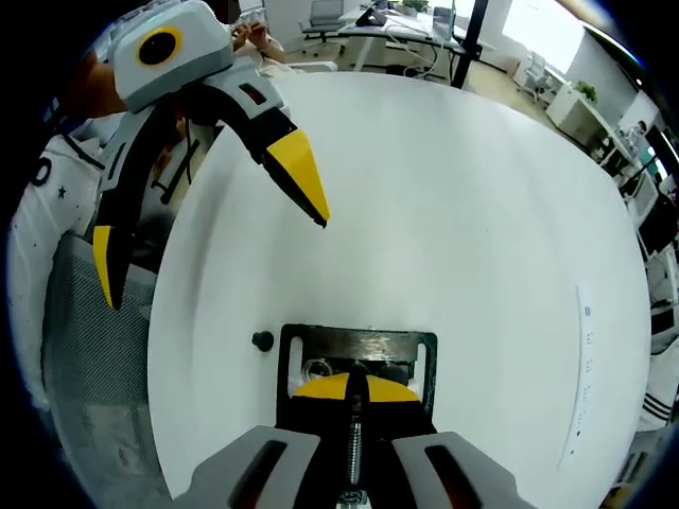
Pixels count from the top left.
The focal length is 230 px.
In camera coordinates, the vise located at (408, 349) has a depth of 14.7cm.
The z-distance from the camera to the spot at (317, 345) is 14.8cm.
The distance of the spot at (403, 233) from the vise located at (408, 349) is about 12.1cm.
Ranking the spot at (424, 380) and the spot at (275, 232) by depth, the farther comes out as the spot at (275, 232).
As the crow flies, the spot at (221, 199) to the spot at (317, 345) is 21.7cm.
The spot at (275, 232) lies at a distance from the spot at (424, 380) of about 20.5cm.
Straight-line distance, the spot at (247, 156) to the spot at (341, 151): 13.1cm.
